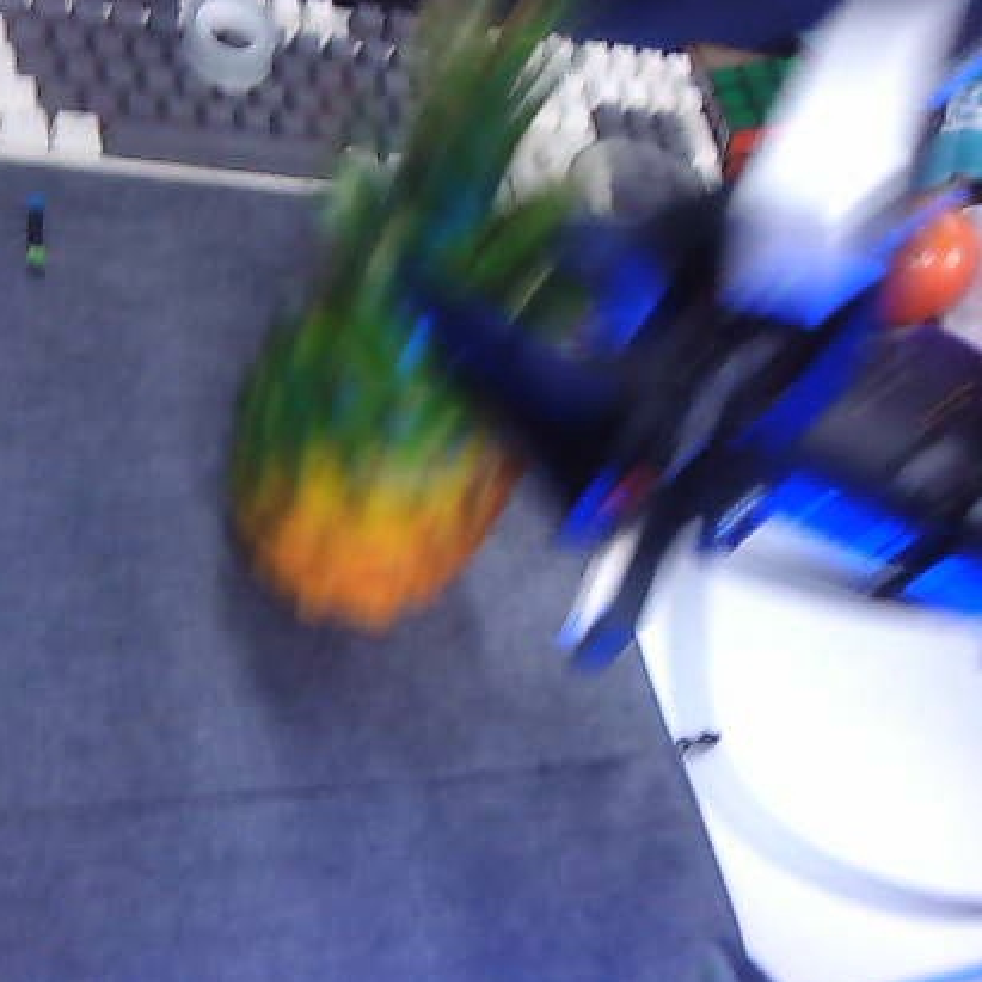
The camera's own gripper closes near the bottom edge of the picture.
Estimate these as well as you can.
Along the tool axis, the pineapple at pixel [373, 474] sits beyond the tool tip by 25 cm.
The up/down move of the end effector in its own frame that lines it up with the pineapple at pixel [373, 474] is 8 cm down.
